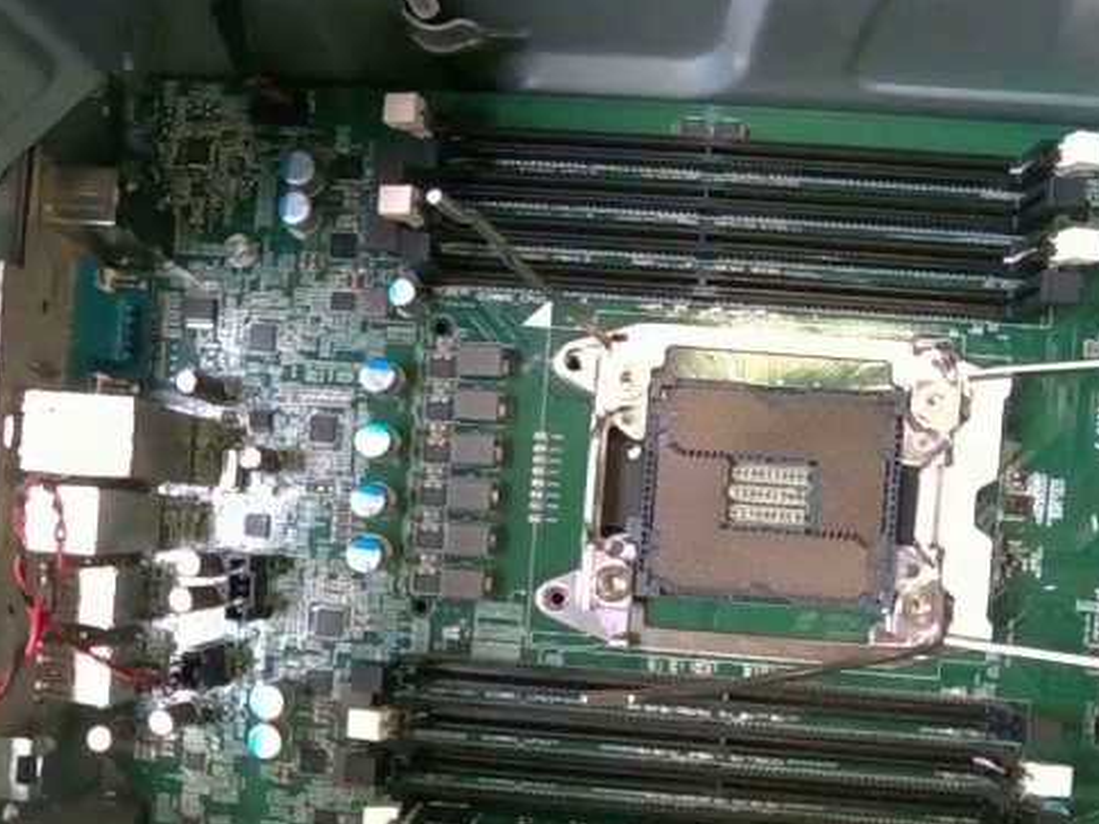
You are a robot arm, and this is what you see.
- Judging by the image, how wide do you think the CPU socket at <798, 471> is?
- 8.6 cm
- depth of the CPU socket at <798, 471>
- 20.8 cm
